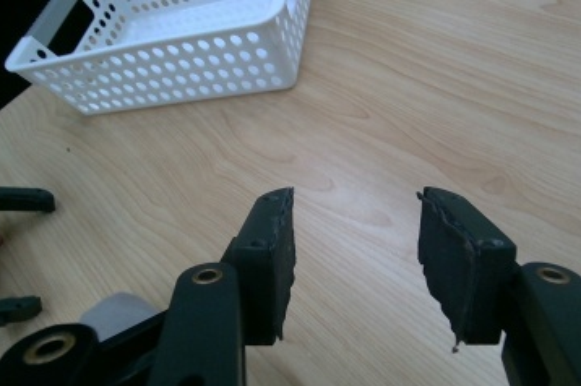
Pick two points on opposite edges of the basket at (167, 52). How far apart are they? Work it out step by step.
Actual size ≈ 26.5 cm
Edges: (8, 57), (299, 57)
Size in the image = 299 − 8 = 291 px
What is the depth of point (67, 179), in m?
0.335
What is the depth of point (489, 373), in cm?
17.6
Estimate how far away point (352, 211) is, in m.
0.239
